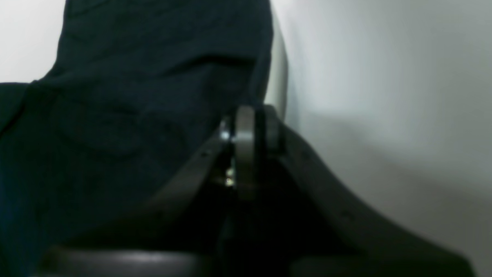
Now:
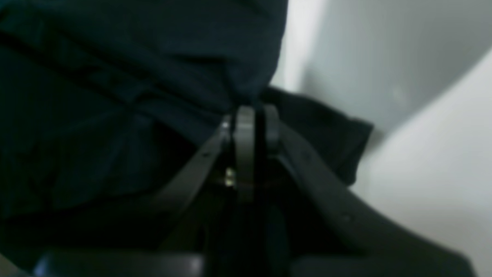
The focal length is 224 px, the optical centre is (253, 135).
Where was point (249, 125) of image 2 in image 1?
moved
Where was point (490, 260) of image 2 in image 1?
out of view
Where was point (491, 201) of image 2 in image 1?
out of view
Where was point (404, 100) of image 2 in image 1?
out of view
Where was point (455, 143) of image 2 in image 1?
out of view
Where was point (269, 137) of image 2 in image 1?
on the gripper
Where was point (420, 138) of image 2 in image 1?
out of view
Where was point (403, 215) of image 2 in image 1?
out of view
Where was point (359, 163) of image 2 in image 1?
out of view
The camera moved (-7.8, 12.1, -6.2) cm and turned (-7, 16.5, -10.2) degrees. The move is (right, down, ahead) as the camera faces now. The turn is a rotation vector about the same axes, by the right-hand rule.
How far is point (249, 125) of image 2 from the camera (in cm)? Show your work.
Same point in image 1: it moved, so can't triangulate
Depth ≈ 9.3 cm
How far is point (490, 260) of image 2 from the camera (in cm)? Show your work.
Same point in image 1: out of view, so can't triangulate
Depth ≈ 16.2 cm
